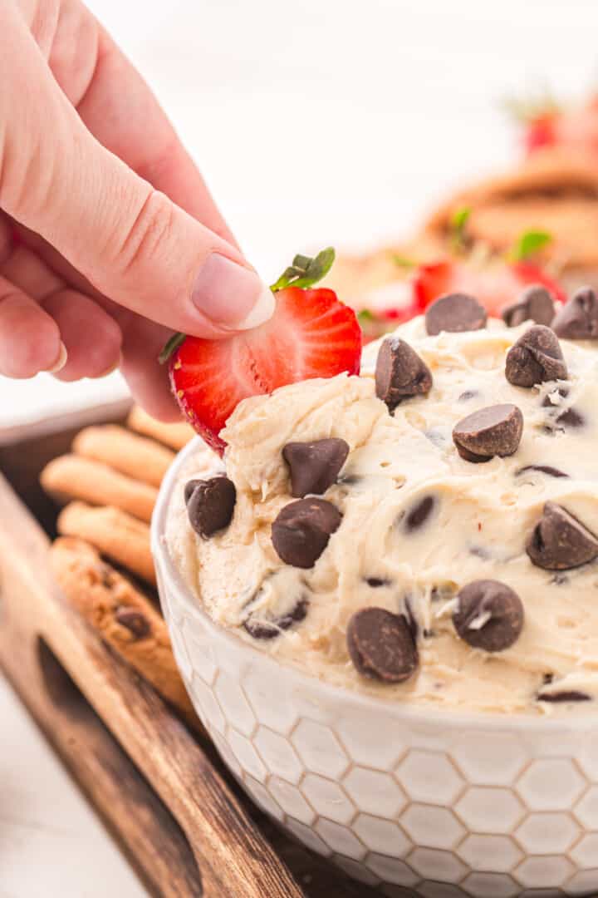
Exceeds 0.9 inches in width: the chocolate chip at (382, 644)? Answer in JSON. -> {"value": false}
Please tell me the depth of the chocolate chip at (382, 644) as seen from the camera. Answer in inches. Answer in JSON. -> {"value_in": 10.0}
how far the chocolate chip at (382, 644) from the red strawberry at (267, 350)
Answer in inches. Answer in JSON. -> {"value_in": 2.6}
